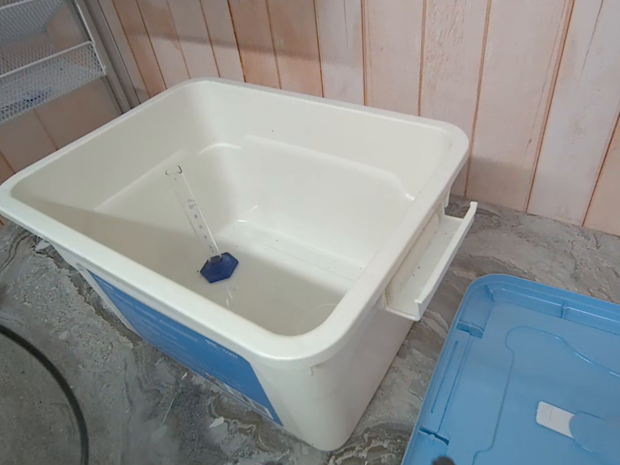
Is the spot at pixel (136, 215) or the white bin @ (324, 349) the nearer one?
The white bin @ (324, 349).
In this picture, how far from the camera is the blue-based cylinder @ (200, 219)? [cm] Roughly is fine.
Approx. 52 cm.
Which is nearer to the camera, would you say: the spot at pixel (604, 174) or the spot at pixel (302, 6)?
The spot at pixel (604, 174).
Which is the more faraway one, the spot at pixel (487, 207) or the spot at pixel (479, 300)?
The spot at pixel (487, 207).
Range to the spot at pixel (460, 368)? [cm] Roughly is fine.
Approx. 36 cm.
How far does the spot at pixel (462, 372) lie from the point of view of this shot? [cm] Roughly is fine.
Approx. 35 cm.
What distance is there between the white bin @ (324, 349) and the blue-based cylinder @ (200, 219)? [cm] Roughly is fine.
Approx. 35 cm.
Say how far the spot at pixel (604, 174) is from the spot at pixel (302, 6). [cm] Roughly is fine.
Approx. 40 cm.
